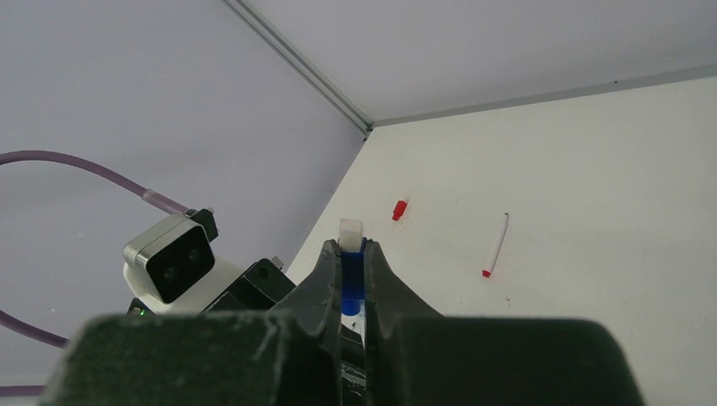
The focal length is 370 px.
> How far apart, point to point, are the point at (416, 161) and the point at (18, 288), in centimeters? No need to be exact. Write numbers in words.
Sixty-nine centimetres.
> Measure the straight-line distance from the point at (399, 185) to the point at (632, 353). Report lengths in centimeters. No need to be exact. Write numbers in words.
Forty centimetres.
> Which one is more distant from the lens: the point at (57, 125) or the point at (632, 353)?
The point at (57, 125).
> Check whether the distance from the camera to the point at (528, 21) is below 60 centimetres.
Yes.
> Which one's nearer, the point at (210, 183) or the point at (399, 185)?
The point at (399, 185).
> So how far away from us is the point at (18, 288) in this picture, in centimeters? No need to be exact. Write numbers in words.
Fifty-nine centimetres.
